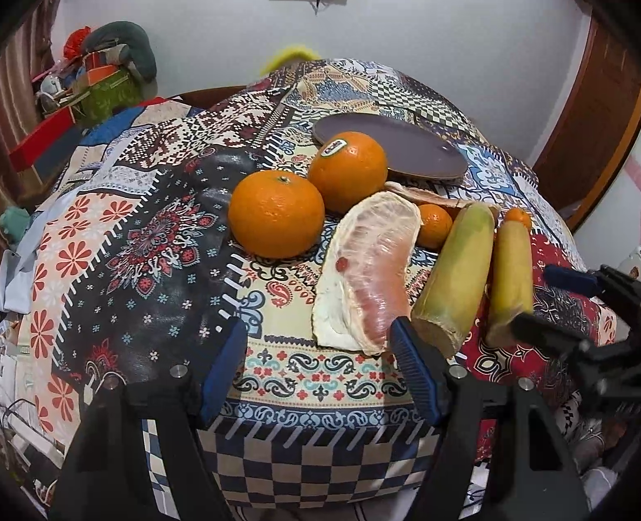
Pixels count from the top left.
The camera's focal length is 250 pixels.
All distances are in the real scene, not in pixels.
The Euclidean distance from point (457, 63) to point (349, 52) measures 71.2 centimetres.
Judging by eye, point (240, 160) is 22.2 centimetres from the camera.
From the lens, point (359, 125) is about 31.1 centimetres away.
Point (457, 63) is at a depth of 105.8 centimetres.
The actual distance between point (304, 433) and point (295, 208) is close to 12.1 centimetres.
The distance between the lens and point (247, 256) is 15.7 centimetres.
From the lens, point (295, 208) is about 14.4 centimetres away.
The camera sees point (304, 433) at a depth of 10.1 centimetres.
